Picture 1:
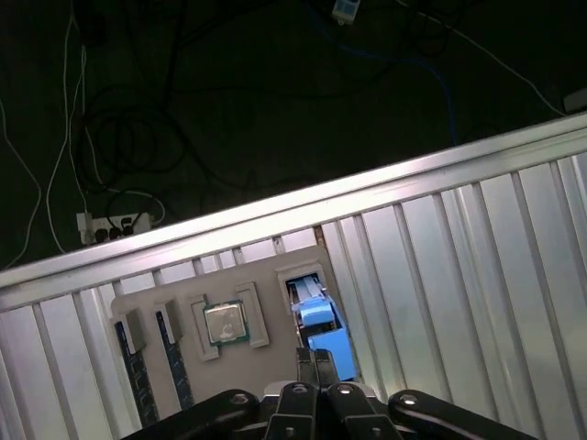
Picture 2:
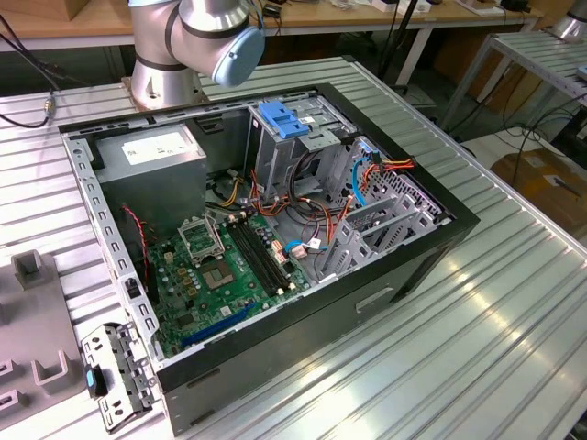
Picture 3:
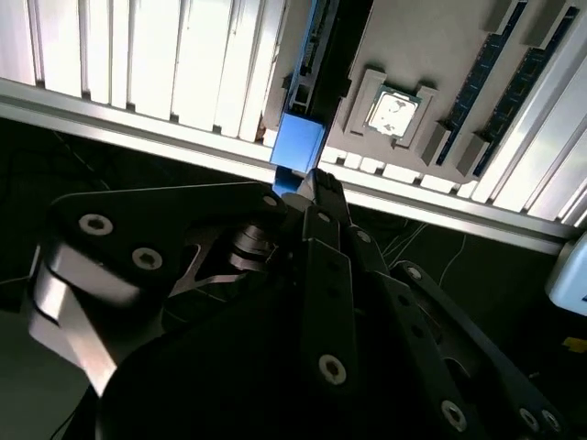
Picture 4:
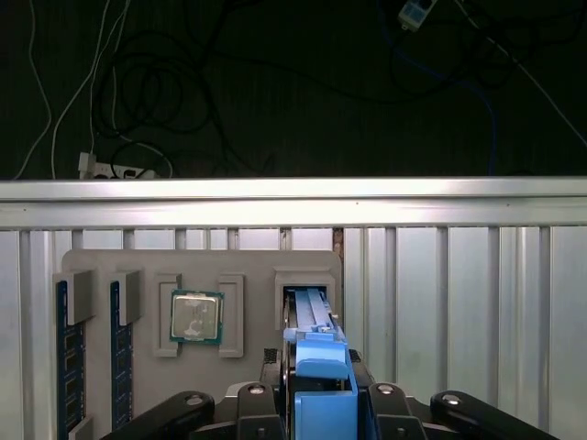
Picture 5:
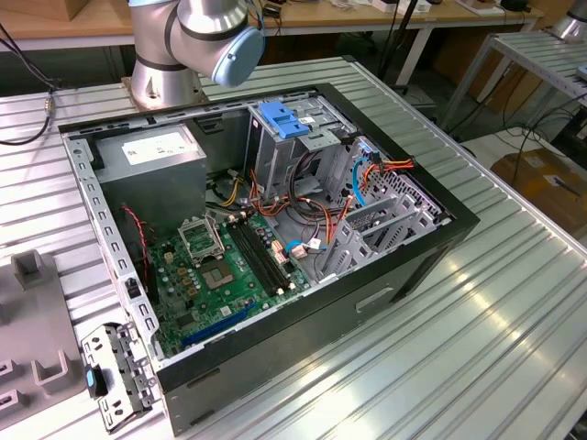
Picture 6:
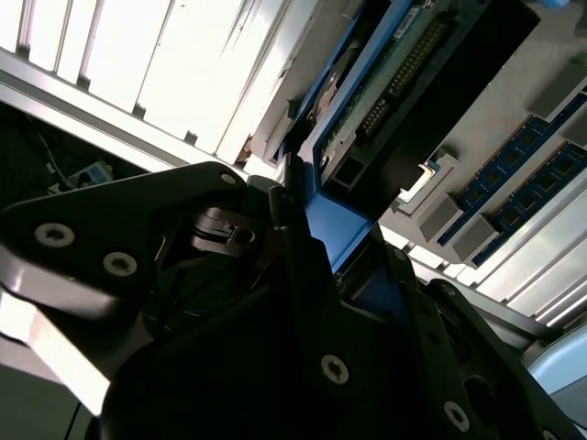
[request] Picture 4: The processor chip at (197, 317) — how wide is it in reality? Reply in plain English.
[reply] The breadth of the processor chip at (197, 317) is about 0.036 metres.
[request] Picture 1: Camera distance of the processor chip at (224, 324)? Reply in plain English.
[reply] The processor chip at (224, 324) lies at roughly 0.325 metres from the camera.
